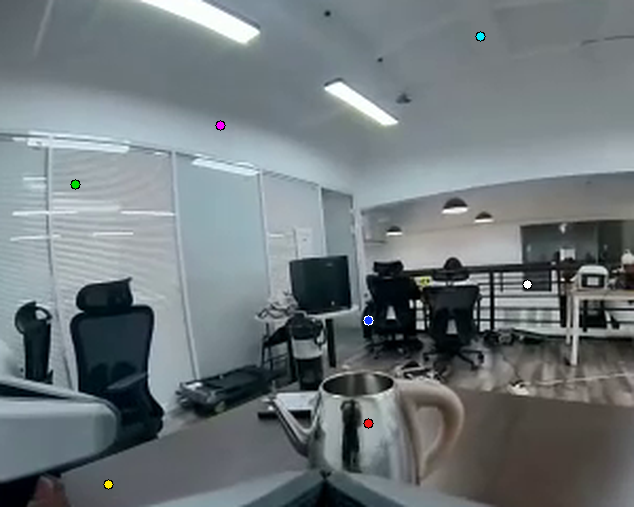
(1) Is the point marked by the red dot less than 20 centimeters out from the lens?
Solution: nope
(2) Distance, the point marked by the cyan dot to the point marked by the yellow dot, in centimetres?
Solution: 467
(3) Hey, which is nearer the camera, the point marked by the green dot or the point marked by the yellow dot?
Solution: point marked by the yellow dot
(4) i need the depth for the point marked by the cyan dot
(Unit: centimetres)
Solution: 325
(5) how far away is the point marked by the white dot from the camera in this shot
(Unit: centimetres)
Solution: 455
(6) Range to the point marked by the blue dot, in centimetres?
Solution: 398
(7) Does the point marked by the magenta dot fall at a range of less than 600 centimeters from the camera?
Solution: yep
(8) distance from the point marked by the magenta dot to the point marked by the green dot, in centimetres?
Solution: 165
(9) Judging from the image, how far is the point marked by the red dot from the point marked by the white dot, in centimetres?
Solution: 536
